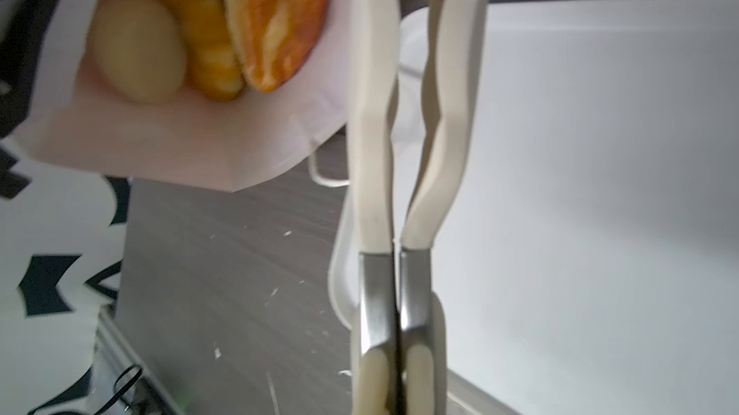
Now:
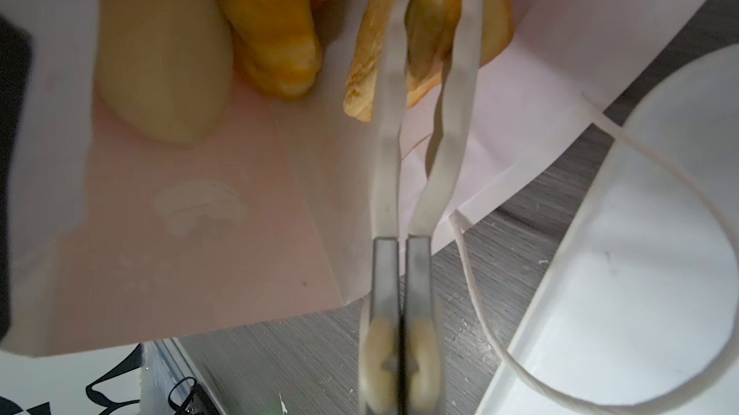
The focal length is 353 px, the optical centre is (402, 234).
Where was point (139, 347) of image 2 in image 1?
[88, 375]
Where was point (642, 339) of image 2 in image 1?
[408, 172]
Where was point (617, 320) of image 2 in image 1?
[397, 167]
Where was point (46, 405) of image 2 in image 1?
out of view
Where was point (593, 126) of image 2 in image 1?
hidden
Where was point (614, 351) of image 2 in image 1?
[397, 185]
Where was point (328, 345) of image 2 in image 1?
[251, 275]
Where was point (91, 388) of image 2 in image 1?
out of view
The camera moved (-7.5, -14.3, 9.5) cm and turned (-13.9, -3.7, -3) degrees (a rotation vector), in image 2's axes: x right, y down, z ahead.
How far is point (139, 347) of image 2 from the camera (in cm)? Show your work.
Same point in image 1: (88, 375)
Lens distortion: small, but non-square pixels can throw off triangulation
Depth by eye ≈ 63.0 cm
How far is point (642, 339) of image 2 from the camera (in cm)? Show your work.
Same point in image 1: (408, 172)
Lens distortion: small
With the camera's turn undone = (408, 172) rotated by (13.9, 3.7, 3) degrees = (438, 79)
Disparity in y = 79 − 339 = -260 px
Pixels from centre = 79 − 234 = -155 px
Depth = (focal length × move down − pixels from centre × move ahead) / disparity = (353 × (-14.3) − (-155) × 9.5) / (-260) = (-5047.9 − (-1472.5)) / (-260) = -3575.4 / (-260) = 13.8 cm
